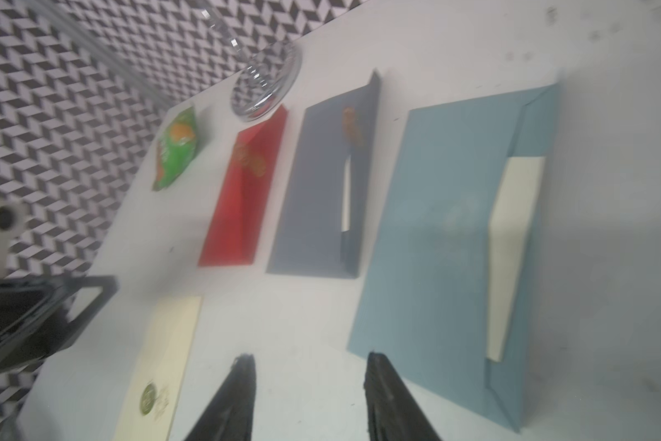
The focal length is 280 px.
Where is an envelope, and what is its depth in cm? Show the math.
Position in the image: (442, 314)
Edge pixels: (433, 392), (467, 100)
Size in the image = sqrt((467 - 433)^2 + (392 - 100)^2) = 294 px
Physical size: about 21.5 cm
Depth = focal length * physical size / size in the image = 280 * 21.5 / 294 = 20.5 cm
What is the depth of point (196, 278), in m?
0.369
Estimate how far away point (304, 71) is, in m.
0.431
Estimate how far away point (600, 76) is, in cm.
19.0
